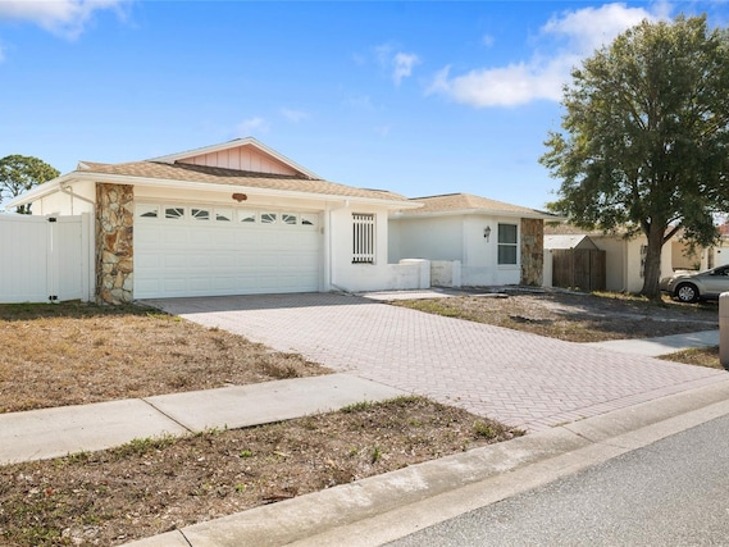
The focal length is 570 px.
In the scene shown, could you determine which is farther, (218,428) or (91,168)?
(91,168)

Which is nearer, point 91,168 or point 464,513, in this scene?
point 464,513

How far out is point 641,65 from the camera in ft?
64.7

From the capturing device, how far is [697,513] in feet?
12.7

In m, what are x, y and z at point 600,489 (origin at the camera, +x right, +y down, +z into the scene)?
(1.76, 1.62, 4.26)

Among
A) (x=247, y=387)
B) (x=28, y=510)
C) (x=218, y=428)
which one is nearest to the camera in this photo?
(x=28, y=510)

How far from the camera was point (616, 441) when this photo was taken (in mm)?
5461

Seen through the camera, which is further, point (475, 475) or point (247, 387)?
point (247, 387)

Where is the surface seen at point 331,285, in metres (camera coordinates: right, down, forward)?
(-1.05, 0.36, 17.87)

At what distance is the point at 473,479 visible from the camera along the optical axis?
4.43m

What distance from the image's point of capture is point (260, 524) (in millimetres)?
3503

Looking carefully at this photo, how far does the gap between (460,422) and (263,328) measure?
599 centimetres

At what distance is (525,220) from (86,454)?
21946 millimetres

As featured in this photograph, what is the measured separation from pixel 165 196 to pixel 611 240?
67.4 feet

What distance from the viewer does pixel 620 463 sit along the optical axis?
4.85 metres

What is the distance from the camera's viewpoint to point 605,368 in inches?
339

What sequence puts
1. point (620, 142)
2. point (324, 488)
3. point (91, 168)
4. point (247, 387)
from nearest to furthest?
1. point (324, 488)
2. point (247, 387)
3. point (91, 168)
4. point (620, 142)

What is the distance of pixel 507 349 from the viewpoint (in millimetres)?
9856

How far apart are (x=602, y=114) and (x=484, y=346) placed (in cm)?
1371

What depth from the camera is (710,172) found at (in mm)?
18607

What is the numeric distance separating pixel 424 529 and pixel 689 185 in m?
20.2

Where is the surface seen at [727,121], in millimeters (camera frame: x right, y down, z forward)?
(12499, -5256, 19695)

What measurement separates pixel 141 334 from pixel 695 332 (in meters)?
11.8
